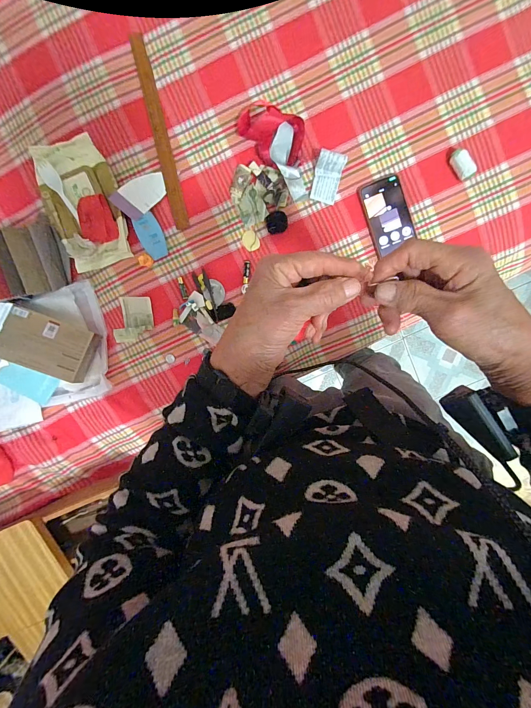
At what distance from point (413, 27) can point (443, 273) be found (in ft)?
1.991

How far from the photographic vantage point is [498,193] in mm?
575

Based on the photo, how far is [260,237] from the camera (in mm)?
589

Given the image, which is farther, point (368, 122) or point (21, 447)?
point (21, 447)

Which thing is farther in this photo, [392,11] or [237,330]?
[392,11]

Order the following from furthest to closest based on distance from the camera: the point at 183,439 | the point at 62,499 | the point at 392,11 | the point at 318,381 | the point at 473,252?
1. the point at 318,381
2. the point at 62,499
3. the point at 392,11
4. the point at 183,439
5. the point at 473,252

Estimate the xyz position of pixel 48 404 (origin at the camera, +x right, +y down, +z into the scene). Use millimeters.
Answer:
(-436, 101, 616)

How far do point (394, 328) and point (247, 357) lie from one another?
13.8 cm

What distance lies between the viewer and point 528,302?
1243 mm

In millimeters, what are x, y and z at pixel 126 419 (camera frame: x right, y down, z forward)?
(-292, 137, 643)

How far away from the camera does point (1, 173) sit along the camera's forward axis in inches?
23.07

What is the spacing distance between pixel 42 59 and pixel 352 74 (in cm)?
55.9

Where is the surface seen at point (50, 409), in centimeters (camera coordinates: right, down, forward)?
(-44.0, 11.3, 62.8)

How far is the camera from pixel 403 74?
0.551 meters

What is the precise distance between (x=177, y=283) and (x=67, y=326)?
22.1cm

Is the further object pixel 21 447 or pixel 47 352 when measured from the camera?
pixel 21 447

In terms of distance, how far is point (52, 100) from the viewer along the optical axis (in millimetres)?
559

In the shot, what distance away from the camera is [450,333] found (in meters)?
0.236

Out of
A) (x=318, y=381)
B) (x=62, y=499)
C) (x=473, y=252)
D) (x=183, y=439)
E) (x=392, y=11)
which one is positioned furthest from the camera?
(x=318, y=381)

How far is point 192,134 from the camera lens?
56.9 cm

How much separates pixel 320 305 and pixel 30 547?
28.99 inches

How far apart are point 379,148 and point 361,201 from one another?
0.098 m

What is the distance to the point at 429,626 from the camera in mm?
145
